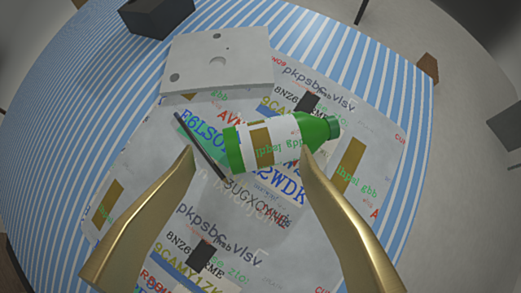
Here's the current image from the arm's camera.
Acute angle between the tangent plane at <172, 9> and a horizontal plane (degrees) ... 90
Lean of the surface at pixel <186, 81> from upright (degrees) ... 90
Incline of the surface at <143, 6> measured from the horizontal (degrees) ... 0
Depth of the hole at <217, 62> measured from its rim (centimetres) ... 0.4
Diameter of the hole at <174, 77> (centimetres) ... 1.8
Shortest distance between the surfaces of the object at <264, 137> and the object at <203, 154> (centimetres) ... 1.3
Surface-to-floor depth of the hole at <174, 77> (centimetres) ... 1.0
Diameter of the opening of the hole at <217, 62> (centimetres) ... 2.7
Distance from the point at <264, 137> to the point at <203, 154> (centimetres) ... 9.0
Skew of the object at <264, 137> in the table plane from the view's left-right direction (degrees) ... 14
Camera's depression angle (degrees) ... 73
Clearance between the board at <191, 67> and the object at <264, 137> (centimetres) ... 6.4
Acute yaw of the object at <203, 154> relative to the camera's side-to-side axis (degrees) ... 50
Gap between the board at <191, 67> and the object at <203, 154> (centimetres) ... 3.3
